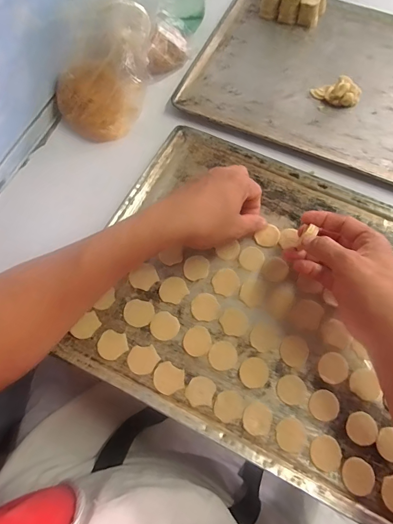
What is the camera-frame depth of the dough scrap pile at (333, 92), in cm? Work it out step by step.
Opposite edges: (309, 92), (361, 92)
True span across the view ≈ 7.6 cm
Span in pixels = 361 - 309 = 52 px
Focal length ≈ 350 px
Distance = focal length · true span / span in pixels = 350 · 7.6 / 52 = 51.2 cm
